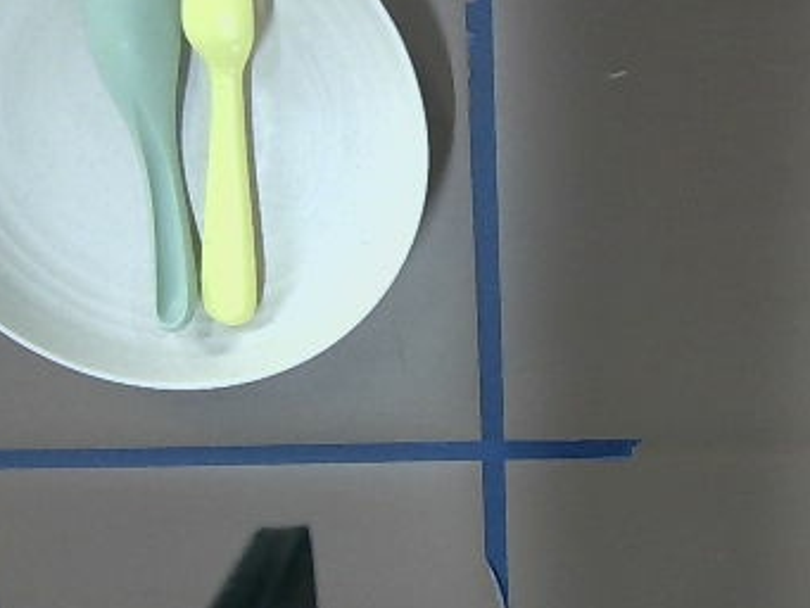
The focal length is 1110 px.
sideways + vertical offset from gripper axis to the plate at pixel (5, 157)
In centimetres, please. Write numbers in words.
left by twenty-three centimetres, up by three centimetres
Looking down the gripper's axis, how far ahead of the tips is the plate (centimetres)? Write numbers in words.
twenty-seven centimetres
